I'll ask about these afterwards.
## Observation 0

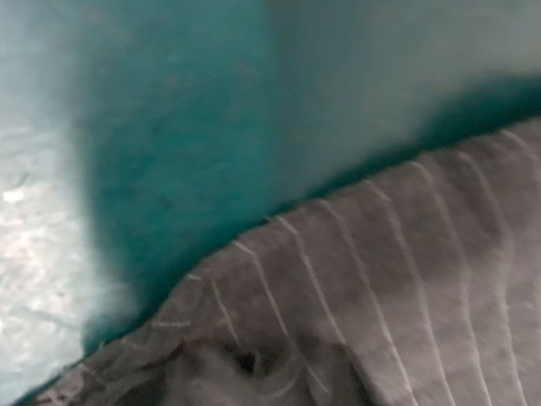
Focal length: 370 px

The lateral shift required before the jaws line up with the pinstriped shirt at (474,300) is 0.060 m right.
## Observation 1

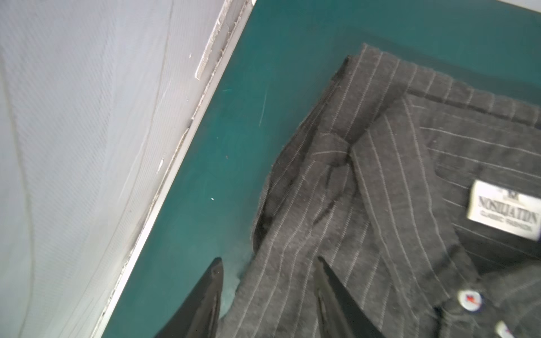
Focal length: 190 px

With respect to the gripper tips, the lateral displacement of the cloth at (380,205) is 0.081 m right.
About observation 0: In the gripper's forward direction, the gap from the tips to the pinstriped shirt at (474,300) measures 0.011 m.
